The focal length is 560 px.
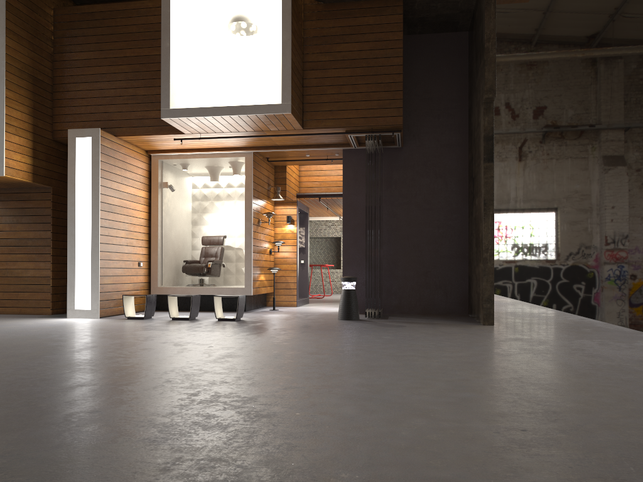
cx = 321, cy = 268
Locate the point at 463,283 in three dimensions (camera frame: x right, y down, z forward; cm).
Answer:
(253, 26, 994)

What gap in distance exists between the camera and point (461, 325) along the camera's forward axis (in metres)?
7.95

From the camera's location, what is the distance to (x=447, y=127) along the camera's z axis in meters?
10.00

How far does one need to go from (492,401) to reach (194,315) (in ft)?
20.8

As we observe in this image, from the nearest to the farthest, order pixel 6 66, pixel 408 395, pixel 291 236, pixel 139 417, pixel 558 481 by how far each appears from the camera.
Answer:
pixel 558 481
pixel 139 417
pixel 408 395
pixel 6 66
pixel 291 236

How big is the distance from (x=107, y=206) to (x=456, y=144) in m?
6.13

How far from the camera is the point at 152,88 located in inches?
369

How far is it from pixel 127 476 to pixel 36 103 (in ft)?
29.4

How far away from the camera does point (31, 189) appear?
9723mm

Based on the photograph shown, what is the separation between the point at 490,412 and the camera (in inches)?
118

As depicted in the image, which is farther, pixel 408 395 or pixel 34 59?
pixel 34 59

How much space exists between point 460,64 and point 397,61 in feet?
5.97

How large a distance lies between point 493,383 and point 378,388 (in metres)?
0.82

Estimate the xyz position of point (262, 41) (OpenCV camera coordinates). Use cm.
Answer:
(-105, -406, 990)

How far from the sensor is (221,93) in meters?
10.0

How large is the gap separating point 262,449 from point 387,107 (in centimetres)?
733

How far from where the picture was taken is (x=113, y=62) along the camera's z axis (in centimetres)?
950

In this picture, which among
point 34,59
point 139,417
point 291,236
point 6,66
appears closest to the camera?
point 139,417

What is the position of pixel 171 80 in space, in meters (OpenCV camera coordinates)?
(-2.26, -2.84, 8.40)

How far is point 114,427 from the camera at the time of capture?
2691 millimetres

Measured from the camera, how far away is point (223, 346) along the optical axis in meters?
5.67

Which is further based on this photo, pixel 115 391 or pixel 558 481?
pixel 115 391

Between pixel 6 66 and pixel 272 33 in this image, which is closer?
pixel 6 66
